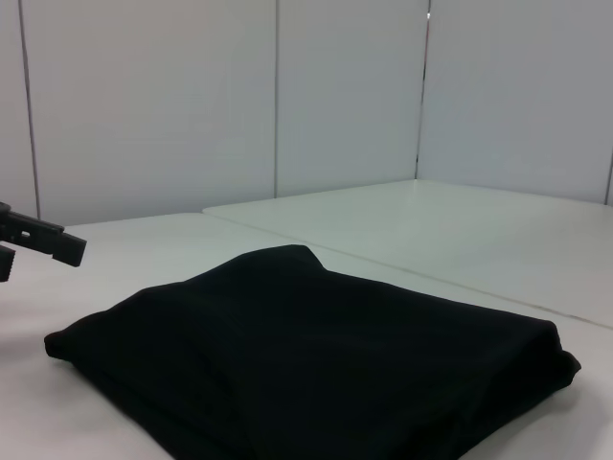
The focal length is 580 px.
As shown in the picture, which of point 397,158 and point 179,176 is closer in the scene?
point 179,176

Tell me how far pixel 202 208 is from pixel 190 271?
0.383 metres

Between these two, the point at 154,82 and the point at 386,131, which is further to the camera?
the point at 386,131

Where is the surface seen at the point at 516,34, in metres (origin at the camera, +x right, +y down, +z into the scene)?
(0.380, -0.368, 1.091)

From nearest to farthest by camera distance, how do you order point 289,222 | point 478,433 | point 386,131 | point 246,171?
point 478,433, point 289,222, point 246,171, point 386,131

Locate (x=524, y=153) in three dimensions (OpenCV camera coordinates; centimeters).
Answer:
(40.6, -14.9, 112.1)

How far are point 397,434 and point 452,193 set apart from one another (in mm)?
897

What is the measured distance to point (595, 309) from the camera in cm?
51.5

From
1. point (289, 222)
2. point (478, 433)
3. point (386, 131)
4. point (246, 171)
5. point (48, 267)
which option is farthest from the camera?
point (386, 131)

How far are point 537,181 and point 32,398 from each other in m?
0.989

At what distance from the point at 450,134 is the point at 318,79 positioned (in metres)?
0.333

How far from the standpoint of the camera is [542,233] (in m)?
0.818

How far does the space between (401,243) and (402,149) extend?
1.854 ft

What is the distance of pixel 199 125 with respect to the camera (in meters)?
0.933

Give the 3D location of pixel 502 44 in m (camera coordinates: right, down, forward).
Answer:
(0.361, -0.355, 1.114)

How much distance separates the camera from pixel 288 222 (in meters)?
0.839

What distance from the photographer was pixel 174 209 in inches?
36.77

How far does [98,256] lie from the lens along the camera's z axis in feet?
2.115

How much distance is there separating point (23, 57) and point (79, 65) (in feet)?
0.233

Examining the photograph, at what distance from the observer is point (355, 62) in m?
1.120

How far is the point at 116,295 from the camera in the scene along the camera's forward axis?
0.522 meters

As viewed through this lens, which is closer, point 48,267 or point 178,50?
point 48,267

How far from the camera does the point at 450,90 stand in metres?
1.212
